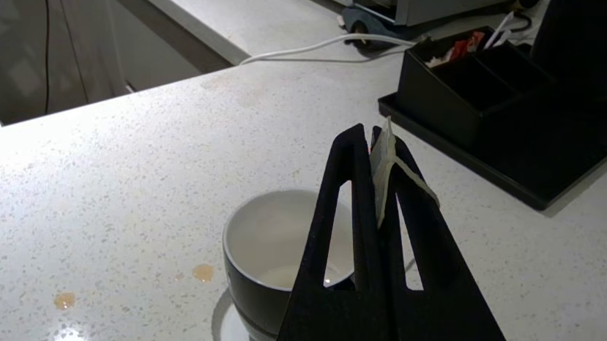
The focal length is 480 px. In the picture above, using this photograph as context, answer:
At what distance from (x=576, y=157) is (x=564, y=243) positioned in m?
0.146

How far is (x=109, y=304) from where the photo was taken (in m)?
0.376

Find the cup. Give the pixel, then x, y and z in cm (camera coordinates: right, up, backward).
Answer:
(267,265), at (-2.6, -6.9, -35.2)

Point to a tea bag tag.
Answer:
(381, 173)

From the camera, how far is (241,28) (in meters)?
0.812

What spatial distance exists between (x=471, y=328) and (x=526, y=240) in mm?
414

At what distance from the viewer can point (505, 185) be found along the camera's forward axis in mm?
494

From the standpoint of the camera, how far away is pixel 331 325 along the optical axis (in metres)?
0.079

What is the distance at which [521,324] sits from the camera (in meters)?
0.370

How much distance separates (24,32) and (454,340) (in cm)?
182.3

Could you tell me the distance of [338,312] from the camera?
8.1cm

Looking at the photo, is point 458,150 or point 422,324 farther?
point 458,150

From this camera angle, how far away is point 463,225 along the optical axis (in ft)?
1.499

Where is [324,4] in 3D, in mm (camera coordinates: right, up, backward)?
(42, 319, -917)

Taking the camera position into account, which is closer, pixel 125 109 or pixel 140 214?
pixel 140 214

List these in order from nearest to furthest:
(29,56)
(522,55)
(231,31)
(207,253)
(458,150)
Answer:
1. (207,253)
2. (458,150)
3. (522,55)
4. (231,31)
5. (29,56)

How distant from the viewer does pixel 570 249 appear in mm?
435

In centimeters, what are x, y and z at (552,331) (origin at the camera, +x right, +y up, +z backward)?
(19.7, -12.7, -36.6)

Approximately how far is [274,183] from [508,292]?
24.3 cm
